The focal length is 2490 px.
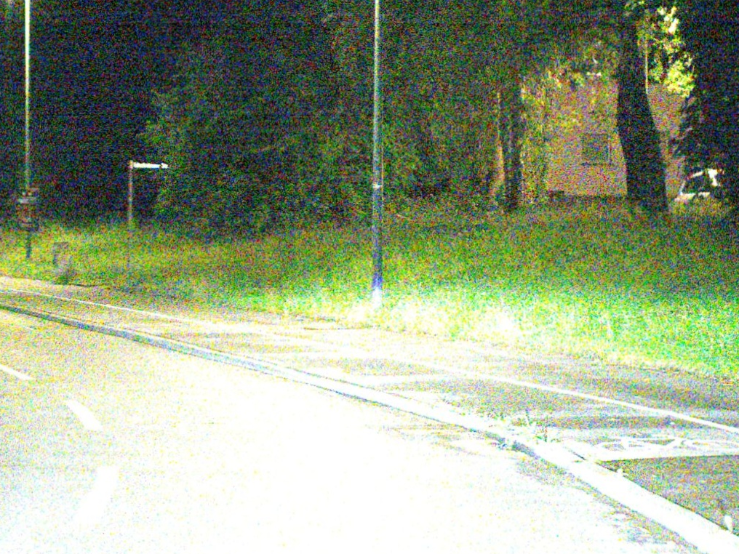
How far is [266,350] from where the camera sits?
91.8 ft

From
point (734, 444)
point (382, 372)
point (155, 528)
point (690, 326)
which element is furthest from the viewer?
point (690, 326)

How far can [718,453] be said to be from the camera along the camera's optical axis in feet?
51.5

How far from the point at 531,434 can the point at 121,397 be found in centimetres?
406

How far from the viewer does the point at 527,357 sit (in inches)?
1004

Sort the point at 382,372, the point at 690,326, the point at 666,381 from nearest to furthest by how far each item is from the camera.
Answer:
the point at 666,381
the point at 382,372
the point at 690,326

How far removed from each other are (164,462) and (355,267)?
25.8 metres

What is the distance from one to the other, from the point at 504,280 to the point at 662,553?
72.7ft

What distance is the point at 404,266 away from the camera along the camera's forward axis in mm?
38692

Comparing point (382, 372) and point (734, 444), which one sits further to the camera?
point (382, 372)

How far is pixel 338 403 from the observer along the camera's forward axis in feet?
67.6

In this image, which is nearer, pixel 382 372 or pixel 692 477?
pixel 692 477

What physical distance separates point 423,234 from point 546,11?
194 inches

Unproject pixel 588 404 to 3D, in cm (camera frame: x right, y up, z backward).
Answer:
(173, -100, -1972)

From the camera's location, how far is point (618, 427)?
57.9 feet

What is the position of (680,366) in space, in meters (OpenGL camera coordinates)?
(2.99, -0.86, -23.98)

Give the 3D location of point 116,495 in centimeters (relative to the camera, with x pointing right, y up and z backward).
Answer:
(-137, -117, -1346)

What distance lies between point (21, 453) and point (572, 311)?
1472 centimetres

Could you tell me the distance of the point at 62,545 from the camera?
449 inches

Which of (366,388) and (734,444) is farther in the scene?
(366,388)

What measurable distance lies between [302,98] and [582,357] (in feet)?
135

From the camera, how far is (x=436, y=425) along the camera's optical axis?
61.4 ft

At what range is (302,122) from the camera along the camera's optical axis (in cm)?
6881
